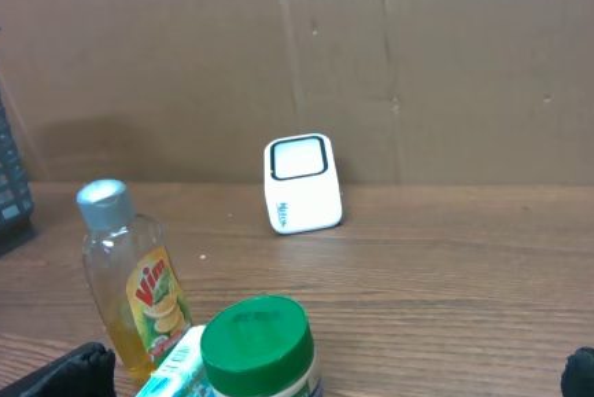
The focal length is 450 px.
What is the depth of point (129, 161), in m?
0.817
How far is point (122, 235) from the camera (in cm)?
29.2
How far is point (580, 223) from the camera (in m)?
0.491
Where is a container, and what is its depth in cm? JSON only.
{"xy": [257, 339], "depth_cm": 26.0}
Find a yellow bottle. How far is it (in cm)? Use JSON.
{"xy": [129, 269], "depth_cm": 29.5}
